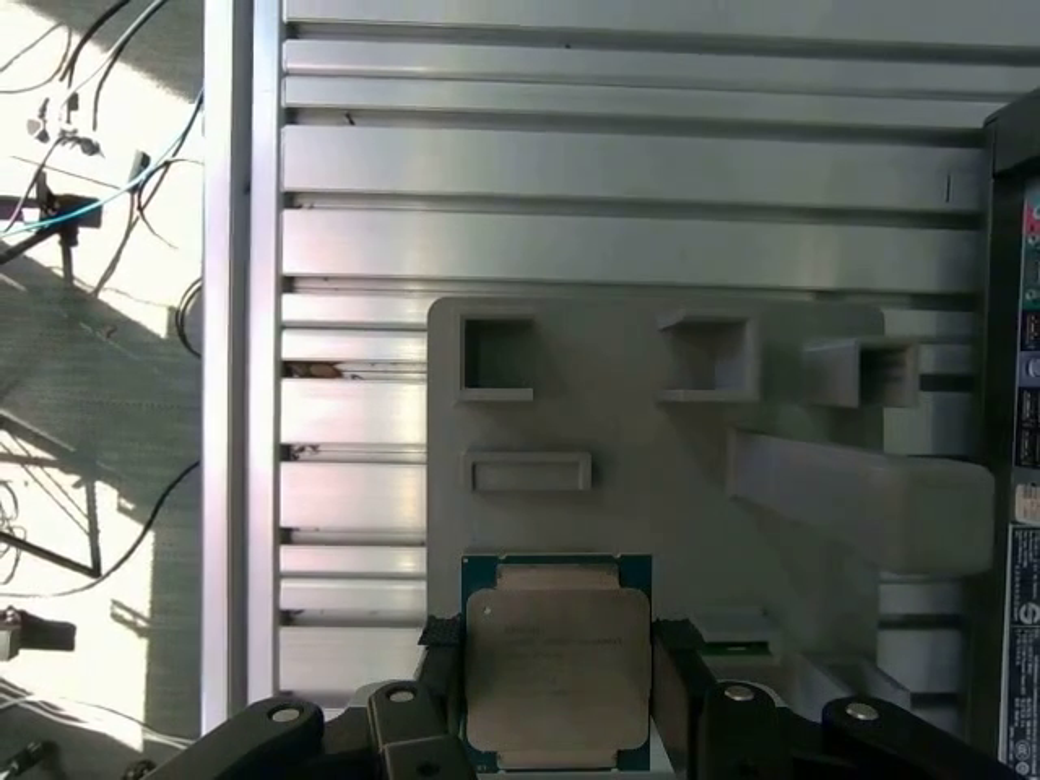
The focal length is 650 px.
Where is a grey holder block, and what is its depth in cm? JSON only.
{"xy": [915, 515], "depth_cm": 16.5}
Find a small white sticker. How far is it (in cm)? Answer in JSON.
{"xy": [1027, 494], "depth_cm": 28.7}
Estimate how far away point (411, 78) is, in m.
0.300
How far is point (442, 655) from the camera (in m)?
0.129
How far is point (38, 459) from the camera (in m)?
1.090
